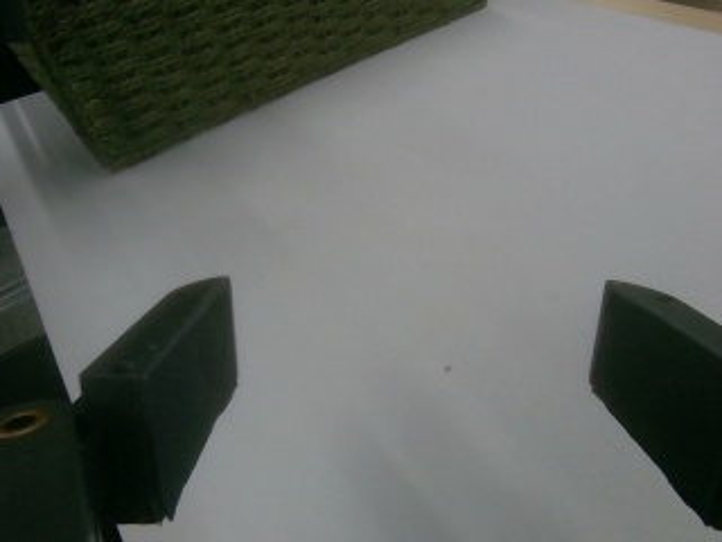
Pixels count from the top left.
When you look at this picture and think about how far things are from the camera, which would you say is nearer, the spot at pixel (569, 91) or the spot at pixel (285, 287)? That would be the spot at pixel (285, 287).
At what distance from the camera does the green woven basket near (233, 68) appear? The green woven basket near (233, 68) sits about 34.8 cm away.
I wonder if the spot at pixel (425, 249) is further away from the camera than the spot at pixel (716, 488). Yes or no? Yes.
Which lies at the greater depth: the spot at pixel (244, 412) or the spot at pixel (619, 68)? That would be the spot at pixel (619, 68).
